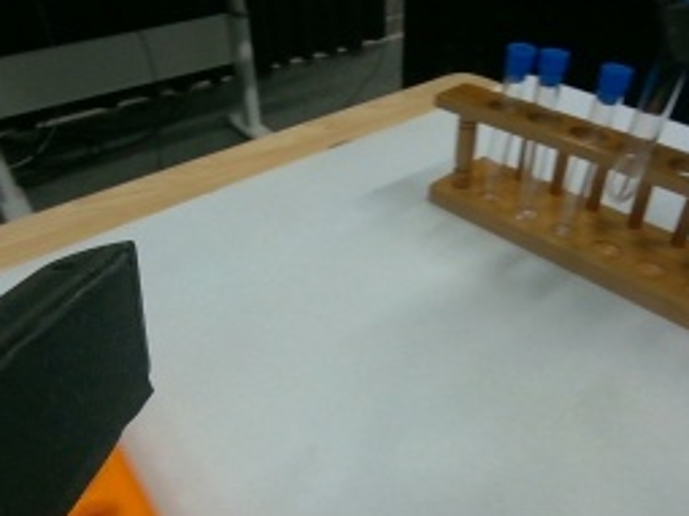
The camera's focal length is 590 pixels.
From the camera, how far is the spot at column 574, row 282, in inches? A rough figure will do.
The camera is 14 in from the spot at column 574, row 282.
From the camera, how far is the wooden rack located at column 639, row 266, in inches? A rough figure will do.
The camera is 14 in from the wooden rack located at column 639, row 266.
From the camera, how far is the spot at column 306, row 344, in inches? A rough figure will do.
The camera is 13 in from the spot at column 306, row 344.
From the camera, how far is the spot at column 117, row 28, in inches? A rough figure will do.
The camera is 75 in from the spot at column 117, row 28.
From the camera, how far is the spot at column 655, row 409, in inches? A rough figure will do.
The camera is 11 in from the spot at column 655, row 409.
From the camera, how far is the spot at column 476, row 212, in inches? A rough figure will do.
The camera is 16 in from the spot at column 476, row 212.
